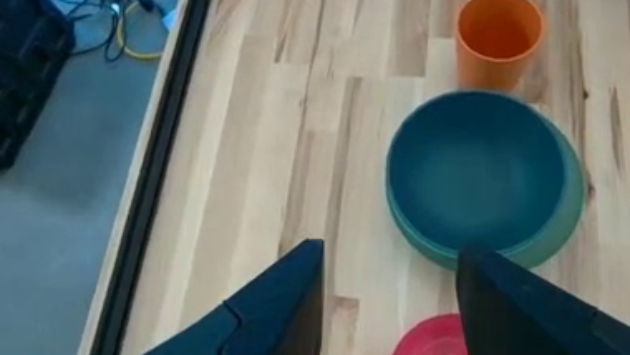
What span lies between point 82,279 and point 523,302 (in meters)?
1.521

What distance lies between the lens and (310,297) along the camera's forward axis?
0.083 m

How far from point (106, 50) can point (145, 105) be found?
0.852 feet

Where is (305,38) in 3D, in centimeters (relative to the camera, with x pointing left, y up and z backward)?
(1.0, 16.4, -63.7)

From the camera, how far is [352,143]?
0.577 meters

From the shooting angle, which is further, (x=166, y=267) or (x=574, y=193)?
(x=166, y=267)

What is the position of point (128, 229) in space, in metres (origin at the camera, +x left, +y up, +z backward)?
(0.192, -0.054, -0.564)

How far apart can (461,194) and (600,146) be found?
6.54 inches

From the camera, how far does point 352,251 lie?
533 mm

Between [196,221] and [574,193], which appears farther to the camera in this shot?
[196,221]

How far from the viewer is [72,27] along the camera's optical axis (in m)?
1.698

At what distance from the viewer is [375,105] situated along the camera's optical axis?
0.589 metres

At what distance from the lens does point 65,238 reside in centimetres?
148.7

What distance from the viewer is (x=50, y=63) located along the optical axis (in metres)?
1.642

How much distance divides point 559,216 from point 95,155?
1416 millimetres

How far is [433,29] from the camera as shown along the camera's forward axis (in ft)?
2.020

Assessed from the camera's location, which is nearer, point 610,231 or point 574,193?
point 574,193

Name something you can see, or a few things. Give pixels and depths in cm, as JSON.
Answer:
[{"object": "teal bowl", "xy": [479, 178], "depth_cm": 49.9}]
